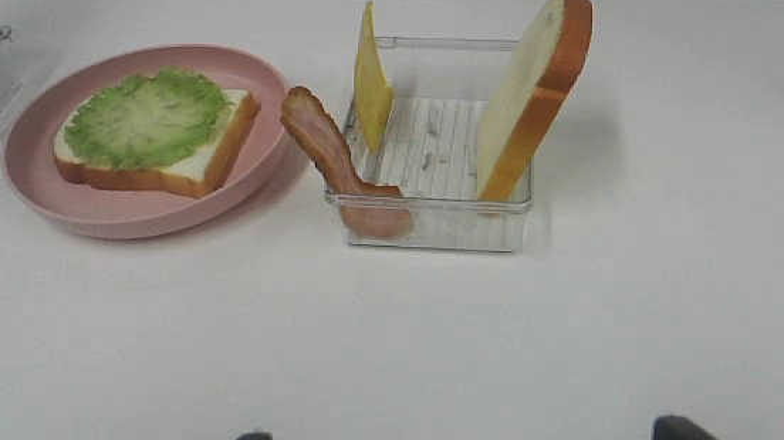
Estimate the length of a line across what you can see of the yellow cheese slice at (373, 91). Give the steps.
Physical size: about 9.8 cm
Endpoints: (373, 19), (373, 151)
Size in pixels = 151 - 19 = 132 px
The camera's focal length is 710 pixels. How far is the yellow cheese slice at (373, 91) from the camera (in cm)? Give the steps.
Distance from the camera = focal length * physical size / size in pixels = 710 * 9.8 / 132 = 52.7 cm
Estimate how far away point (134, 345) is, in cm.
43.6
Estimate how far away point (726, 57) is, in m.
0.62
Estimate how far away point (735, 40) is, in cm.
63.7
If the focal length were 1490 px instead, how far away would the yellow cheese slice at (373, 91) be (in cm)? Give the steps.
Distance from the camera = focal length * physical size / size in pixels = 1490 * 9.8 / 132 = 110.6 cm
